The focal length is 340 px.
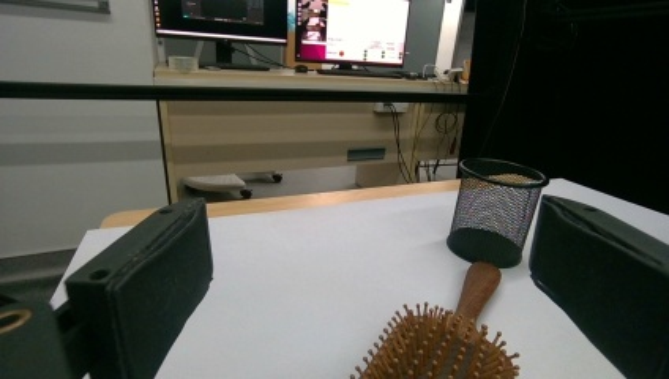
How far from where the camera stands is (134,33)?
1.12m

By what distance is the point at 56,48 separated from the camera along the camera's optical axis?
1.05 m

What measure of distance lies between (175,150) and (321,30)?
2.967 ft

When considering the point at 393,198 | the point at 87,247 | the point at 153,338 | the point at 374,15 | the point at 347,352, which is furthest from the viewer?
the point at 374,15

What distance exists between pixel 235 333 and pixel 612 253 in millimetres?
245

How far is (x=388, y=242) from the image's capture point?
0.40 m

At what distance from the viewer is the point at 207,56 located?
1879 mm

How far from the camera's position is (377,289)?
0.32 meters

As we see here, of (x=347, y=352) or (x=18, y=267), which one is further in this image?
(x=18, y=267)

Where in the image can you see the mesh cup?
[496,212]

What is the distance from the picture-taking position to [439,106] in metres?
1.73

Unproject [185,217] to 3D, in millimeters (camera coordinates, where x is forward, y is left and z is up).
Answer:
(81, 35, -7)

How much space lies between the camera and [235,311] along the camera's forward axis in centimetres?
27.6

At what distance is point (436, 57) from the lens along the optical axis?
9.278ft

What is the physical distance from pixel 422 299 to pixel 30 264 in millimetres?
1493

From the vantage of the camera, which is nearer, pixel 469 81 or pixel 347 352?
pixel 347 352

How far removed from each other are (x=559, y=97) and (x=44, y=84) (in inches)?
59.11

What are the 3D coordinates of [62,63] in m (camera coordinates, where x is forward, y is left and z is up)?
(1.066, 0.853, 0.393)
